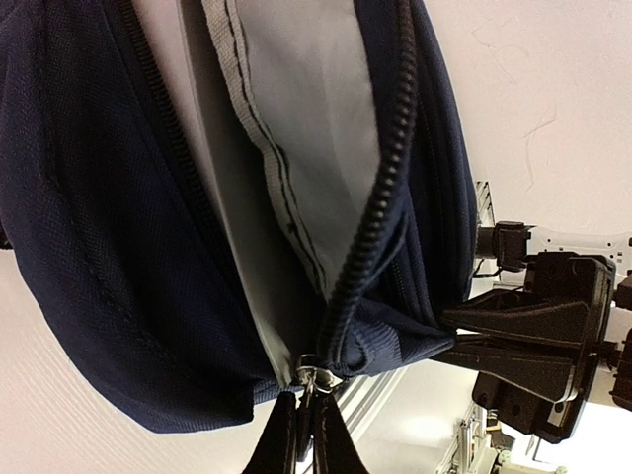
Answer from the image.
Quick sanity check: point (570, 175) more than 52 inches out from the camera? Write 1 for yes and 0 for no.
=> 0
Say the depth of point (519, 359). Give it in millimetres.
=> 120 millimetres
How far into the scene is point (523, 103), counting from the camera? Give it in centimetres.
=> 56.6 centimetres
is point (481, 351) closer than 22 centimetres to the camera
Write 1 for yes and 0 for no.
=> 1
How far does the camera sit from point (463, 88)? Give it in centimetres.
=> 63.5 centimetres
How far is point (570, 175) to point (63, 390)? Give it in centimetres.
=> 86.6 centimetres
